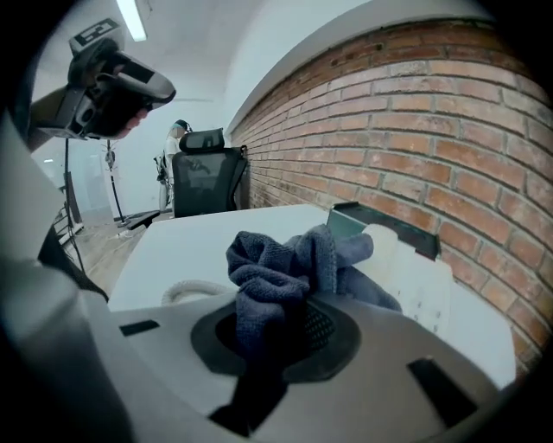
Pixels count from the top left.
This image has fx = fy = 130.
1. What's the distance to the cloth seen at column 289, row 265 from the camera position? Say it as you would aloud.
nine centimetres
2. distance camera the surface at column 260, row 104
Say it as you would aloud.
ninety-one centimetres
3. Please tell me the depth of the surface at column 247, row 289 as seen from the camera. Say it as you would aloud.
seven centimetres
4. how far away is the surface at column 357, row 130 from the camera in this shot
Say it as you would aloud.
thirty-three centimetres
